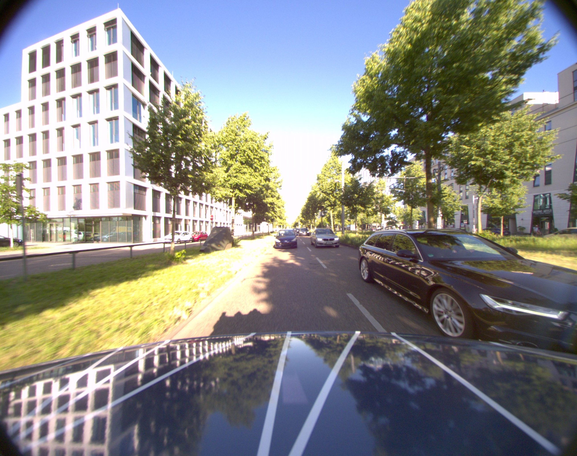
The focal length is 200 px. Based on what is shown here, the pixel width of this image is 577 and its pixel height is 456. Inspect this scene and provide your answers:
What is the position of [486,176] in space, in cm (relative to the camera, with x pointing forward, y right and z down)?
(1893, 1841, -500)

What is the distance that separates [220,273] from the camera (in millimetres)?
6976

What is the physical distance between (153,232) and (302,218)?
55.2 m

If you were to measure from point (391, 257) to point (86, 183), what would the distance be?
30966 millimetres

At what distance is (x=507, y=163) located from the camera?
55.3ft

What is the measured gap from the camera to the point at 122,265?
864 cm

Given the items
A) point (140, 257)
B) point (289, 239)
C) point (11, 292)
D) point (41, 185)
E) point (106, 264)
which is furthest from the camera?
point (41, 185)

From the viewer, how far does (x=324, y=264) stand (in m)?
8.95

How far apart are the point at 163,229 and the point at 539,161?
38.5 meters

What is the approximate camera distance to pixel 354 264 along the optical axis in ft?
20.9

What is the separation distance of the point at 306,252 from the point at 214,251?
19.7ft

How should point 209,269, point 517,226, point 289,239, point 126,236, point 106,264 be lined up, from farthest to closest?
point 517,226
point 126,236
point 289,239
point 106,264
point 209,269

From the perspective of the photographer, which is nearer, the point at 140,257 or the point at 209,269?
the point at 209,269

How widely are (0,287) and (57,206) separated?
27.7 meters

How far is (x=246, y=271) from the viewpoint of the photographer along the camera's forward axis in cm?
801

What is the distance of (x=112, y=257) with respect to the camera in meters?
11.9

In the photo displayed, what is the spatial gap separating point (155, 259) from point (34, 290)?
464 centimetres

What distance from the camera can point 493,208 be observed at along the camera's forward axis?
27.8 meters

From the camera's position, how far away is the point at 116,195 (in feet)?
71.1

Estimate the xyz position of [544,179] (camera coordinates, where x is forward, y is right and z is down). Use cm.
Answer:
(3356, 4220, -842)

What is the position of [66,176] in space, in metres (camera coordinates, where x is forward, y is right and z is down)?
(23.62, -25.98, -6.26)

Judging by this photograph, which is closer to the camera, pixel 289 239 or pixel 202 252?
pixel 202 252
